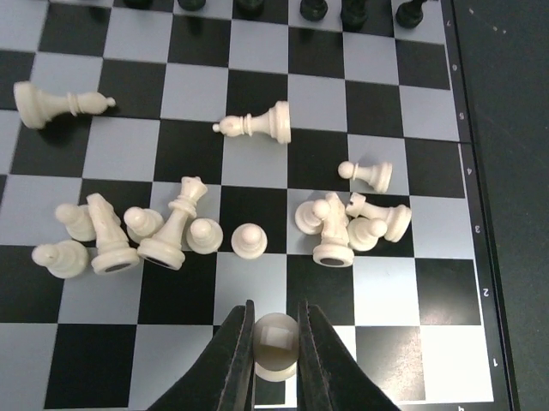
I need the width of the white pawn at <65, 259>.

2.0 centimeters

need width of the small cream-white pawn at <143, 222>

1.4 centimeters

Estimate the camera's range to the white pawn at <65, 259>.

13.2 centimeters

